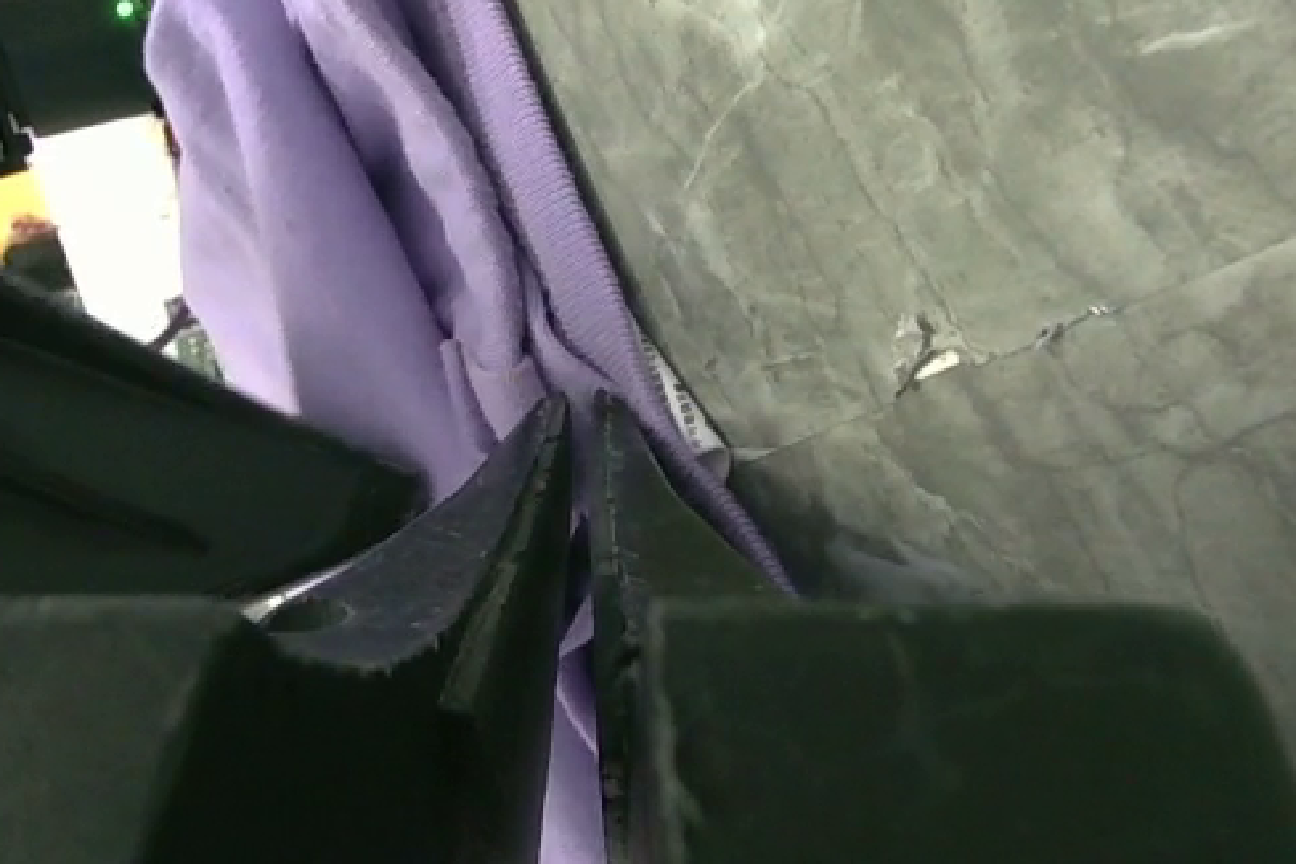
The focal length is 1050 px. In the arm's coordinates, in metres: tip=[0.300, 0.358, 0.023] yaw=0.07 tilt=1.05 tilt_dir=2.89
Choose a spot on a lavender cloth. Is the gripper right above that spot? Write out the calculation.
Lavender cloth: at (398, 271)
Spot straight below the gripper: (580, 420)
Gap right in the picture ≈ -0.042 m
Gap up in the picture ≈ 0.005 m
Picture right, in the arm's axes = (cos(yaw), sin(yaw)) = (cos(0.07), sin(0.07)) = (0.998, 0.070)
Picture up, in the arm's axes = (-sin(yaw), cos(yaw)) = (-0.070, 0.998)
Move = gap right × picture right + gap up × picture up = -0.042 × (0.998, 0.070) + 0.005 × (-0.070, 0.998) = (-0.042, 0.002) m
Goal = tip + move = (0.300, 0.358) + (-0.042, 0.002) = (0.258, 0.360) m
Length of the move = √((-0.042)² + 0.002²) = 0.042 m
Lined up (within 0.02 m)? 0.042 ≥ 0.02, so no
